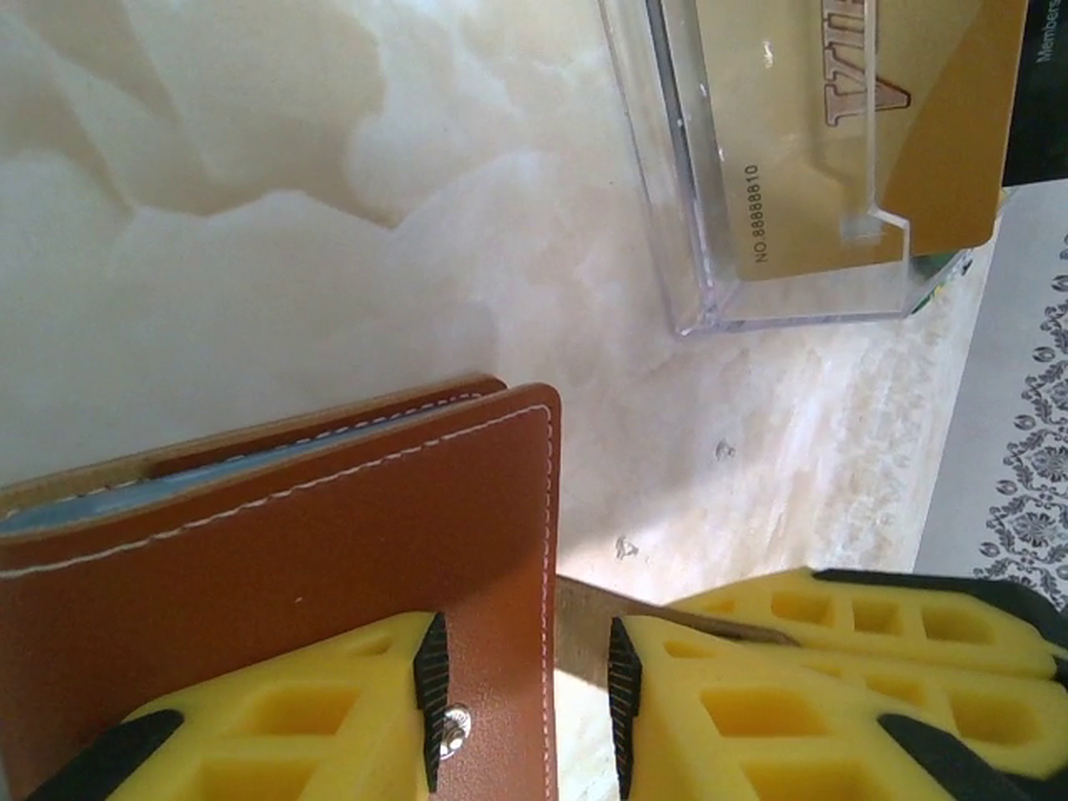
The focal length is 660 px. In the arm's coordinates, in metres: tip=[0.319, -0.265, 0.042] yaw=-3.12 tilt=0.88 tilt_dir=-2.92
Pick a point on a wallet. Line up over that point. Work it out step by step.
Wallet: pixel (169, 568)
Going straight down, the gripper lands at: (471, 614)
Gap right in the image ~ -0.039 m
Gap up in the image ~ 0.025 m
Image right, in the arm's axes = (cos(yaw), sin(yaw)) = (cos(-3.12), sin(-3.12)) = (-1.000, -0.022)
Image up, in the arm's axes = (-sin(yaw), cos(yaw)) = (0.022, -1.000)
Move = gap right * image right + gap up * image up = -0.039 * (-1.000, -0.022) + 0.025 * (0.022, -1.000) = (0.040, -0.024) m
Target = tip + move = (0.319, -0.265) + (0.040, -0.024) = (0.359, -0.289) m
Length of the move = sqrt(0.040**2 + (-0.024)**2) = 0.047 m
Lined up before moving (within 0.02 m)? 0.047 >= 0.02, so no
